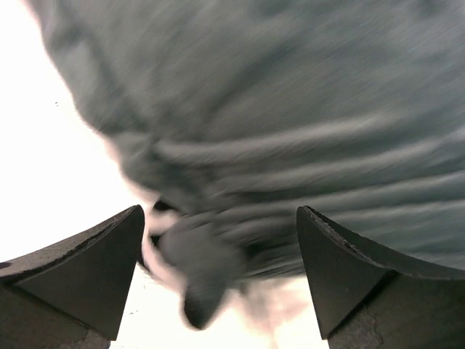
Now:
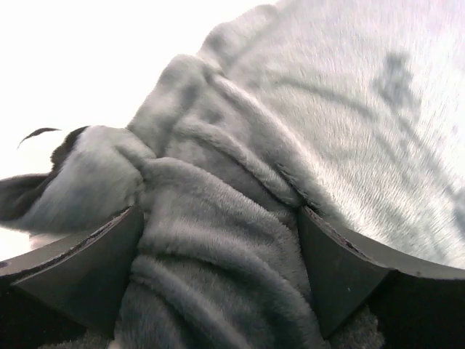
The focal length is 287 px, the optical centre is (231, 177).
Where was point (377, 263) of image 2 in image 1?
on the gripper
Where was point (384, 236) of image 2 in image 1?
out of view
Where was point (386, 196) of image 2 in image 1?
out of view
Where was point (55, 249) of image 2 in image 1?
on the gripper
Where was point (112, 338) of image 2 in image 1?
on the gripper
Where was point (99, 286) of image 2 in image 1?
on the gripper
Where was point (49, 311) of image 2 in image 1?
on the gripper
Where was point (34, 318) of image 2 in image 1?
on the gripper
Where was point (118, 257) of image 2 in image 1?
on the gripper
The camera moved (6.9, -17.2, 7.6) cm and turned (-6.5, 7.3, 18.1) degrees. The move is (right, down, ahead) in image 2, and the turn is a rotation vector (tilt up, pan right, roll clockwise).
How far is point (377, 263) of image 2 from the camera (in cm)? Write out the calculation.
Same point in image 1: it moves with the camera, so can't triangulate
Estimated depth ≈ 7.3 cm
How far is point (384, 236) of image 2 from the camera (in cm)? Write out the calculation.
Same point in image 1: out of view, so can't triangulate
Estimated depth ≈ 13.9 cm
